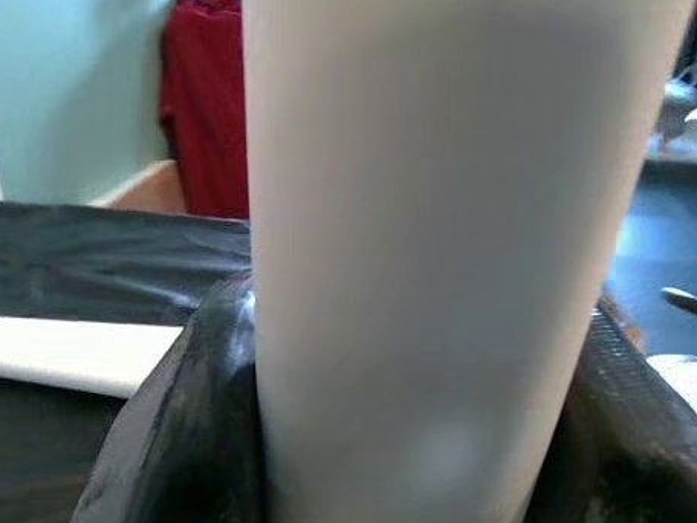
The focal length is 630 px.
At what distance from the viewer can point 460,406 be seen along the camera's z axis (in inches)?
2.27

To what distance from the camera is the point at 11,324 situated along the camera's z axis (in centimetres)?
57.7

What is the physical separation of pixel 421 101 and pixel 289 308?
22 mm

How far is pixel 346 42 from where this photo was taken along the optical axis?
5.1 cm

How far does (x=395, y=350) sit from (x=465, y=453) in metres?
0.014

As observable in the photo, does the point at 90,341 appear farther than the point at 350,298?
Yes

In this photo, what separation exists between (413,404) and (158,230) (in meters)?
0.867

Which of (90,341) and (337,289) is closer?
(337,289)

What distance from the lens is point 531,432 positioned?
62mm

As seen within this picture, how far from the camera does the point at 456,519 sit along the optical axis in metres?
0.066

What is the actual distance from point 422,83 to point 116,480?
0.147 ft

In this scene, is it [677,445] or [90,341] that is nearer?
[677,445]

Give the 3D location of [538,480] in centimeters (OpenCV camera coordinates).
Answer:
(2.1, 2.4, 6.9)

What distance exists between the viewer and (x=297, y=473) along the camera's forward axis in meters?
0.066

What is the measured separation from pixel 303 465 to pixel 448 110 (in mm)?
38

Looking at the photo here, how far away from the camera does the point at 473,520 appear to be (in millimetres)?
67

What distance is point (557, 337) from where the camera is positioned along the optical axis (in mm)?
57

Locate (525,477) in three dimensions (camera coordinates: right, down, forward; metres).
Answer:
(0.018, 0.022, 0.066)

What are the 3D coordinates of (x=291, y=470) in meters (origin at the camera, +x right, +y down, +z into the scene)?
(-0.006, 0.022, 0.066)

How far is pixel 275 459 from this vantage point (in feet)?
0.220
